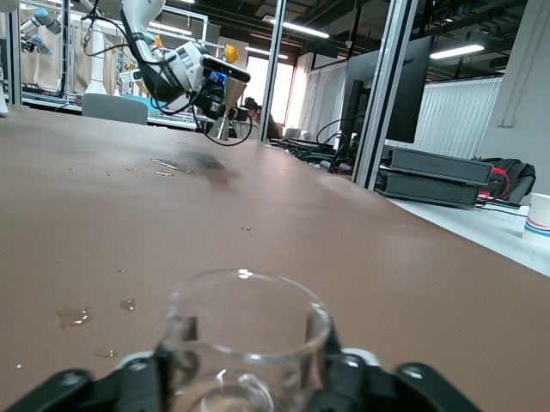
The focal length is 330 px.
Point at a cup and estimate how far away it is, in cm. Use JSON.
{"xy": [247, 335], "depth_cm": 17.7}
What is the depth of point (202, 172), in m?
0.661
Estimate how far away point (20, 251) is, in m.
0.235
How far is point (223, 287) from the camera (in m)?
0.226
